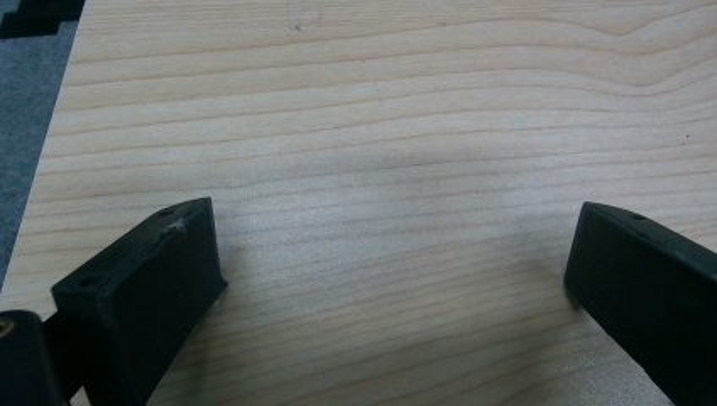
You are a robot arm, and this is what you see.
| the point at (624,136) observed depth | 11.9 cm |
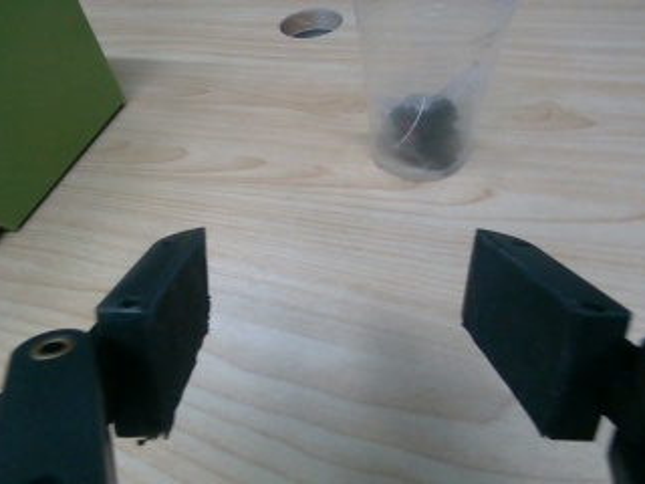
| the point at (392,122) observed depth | 19.7 cm |
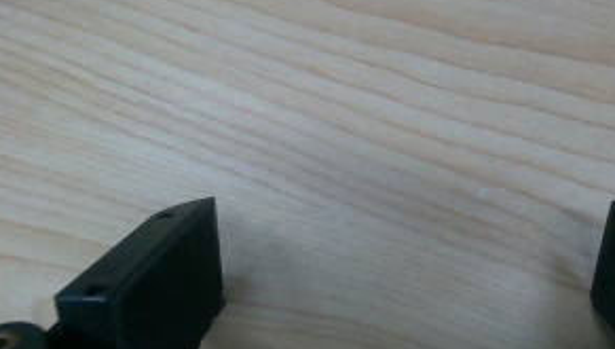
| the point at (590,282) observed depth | 9.4 cm |
